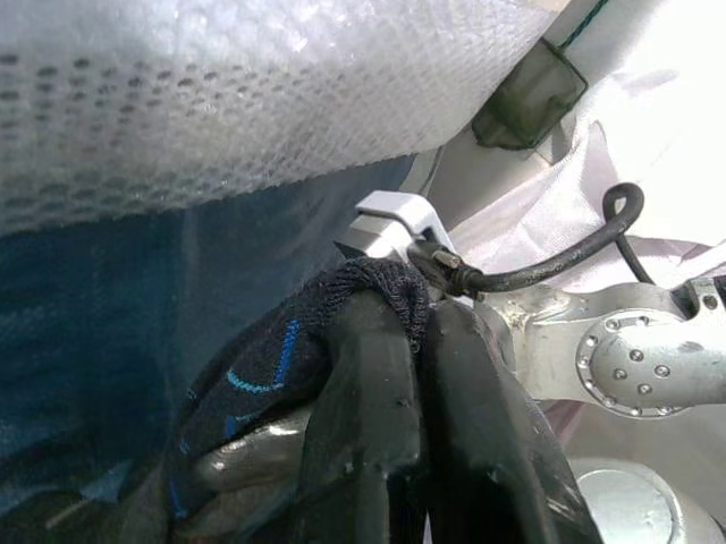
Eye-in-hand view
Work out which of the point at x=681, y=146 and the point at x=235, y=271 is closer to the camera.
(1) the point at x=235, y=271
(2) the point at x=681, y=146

1

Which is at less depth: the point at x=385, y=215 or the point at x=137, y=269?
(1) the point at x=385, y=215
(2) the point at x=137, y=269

1

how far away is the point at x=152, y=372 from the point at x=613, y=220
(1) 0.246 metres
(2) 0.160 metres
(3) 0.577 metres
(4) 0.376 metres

1

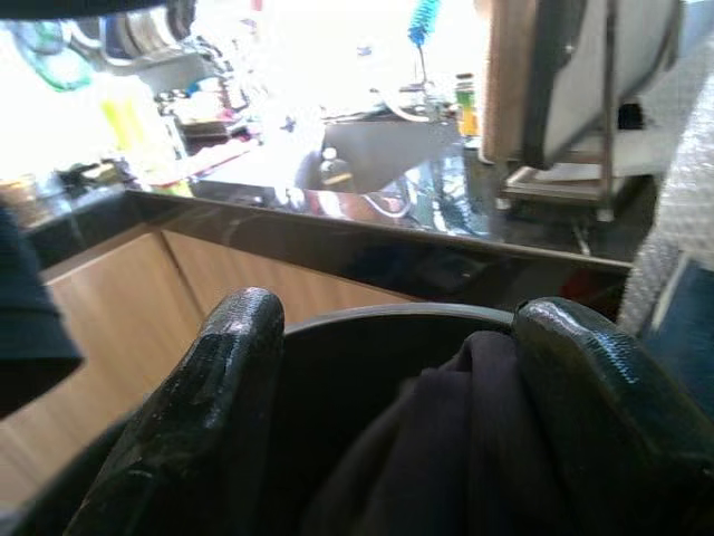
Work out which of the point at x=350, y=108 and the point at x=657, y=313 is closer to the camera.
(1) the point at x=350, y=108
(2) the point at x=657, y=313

2

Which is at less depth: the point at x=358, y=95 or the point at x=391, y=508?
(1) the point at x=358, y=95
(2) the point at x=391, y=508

2

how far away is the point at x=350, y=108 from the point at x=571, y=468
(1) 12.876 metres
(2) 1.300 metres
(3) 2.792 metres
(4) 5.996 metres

2

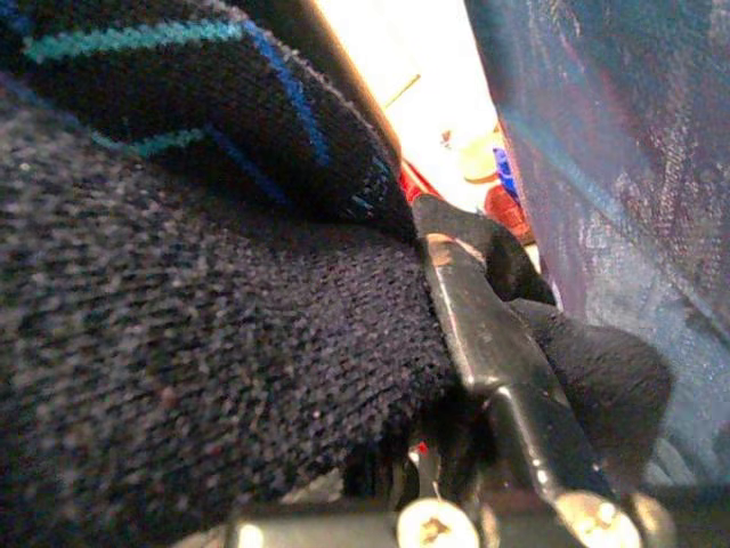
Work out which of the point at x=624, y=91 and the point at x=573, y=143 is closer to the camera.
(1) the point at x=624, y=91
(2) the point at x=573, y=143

1

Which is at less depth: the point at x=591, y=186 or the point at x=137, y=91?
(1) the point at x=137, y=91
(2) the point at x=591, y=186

1

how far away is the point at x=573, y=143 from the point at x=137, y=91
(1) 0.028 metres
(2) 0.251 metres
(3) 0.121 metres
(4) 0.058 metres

2

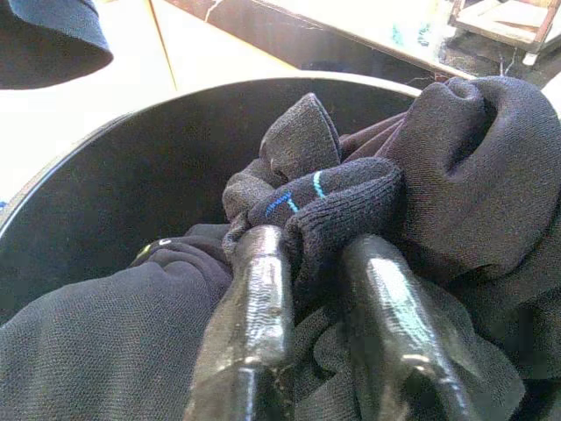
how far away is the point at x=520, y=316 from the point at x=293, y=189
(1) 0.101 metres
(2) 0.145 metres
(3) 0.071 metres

3

